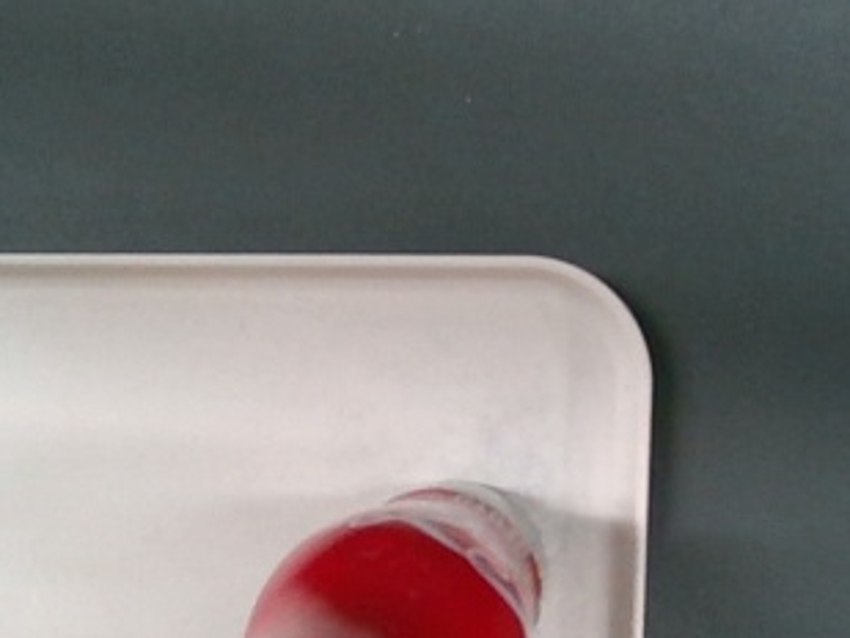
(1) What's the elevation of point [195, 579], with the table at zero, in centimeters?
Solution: Relative to the table, the height of point [195, 579] is 0 cm.
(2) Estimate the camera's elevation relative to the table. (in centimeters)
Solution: The camera is 30 cm above the table.
